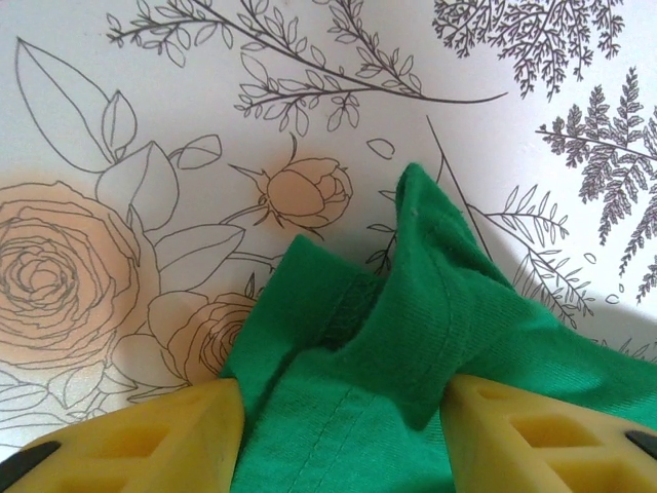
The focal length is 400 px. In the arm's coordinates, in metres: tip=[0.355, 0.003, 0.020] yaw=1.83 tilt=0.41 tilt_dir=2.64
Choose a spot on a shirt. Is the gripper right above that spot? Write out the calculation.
Shirt: at (431, 308)
Spot straight below the gripper: (339, 393)
Error right in the image: about 0.017 m
Error up in the image: about 0.022 m
Image right, in the arm's axes = (cos(yaw), sin(yaw)) = (cos(1.83), sin(1.83)) = (-0.256, 0.967)
Image up, in the arm's axes = (-sin(yaw), cos(yaw)) = (-0.967, -0.256)
Move = error right * image right + error up * image up = 0.017 * (-0.256, 0.967) + 0.022 * (-0.967, -0.256) = (-0.026, 0.011) m
New position = tip + move = (0.355, 0.003) + (-0.026, 0.011) = (0.329, 0.014) m
Length of the move = sqrt((-0.026)^2 + 0.011^2) = 0.028 m
Lined up (within 0.02 m)? 0.028 >= 0.02, so no
